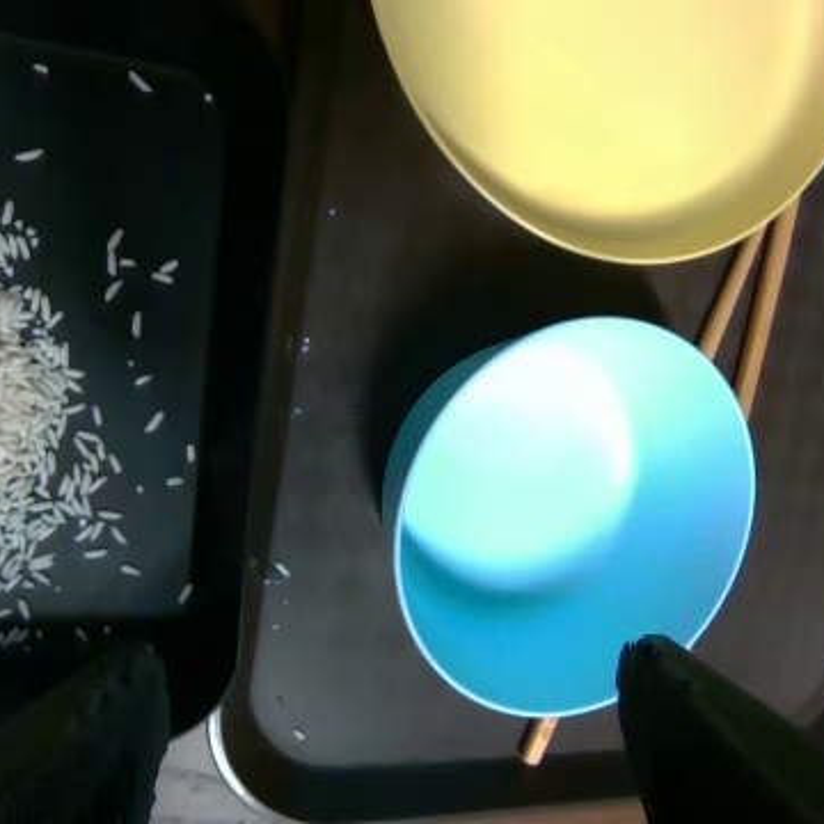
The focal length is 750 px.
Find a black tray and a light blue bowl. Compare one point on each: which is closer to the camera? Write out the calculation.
Black tray: at (161, 168), depth: about 20.3 cm
Light blue bowl: at (568, 484), depth: about 26.2 cm
Depths: 20.3 < 26.2
Closer: black tray
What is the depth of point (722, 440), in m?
0.23
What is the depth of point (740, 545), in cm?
23.7
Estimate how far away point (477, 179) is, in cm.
22.4
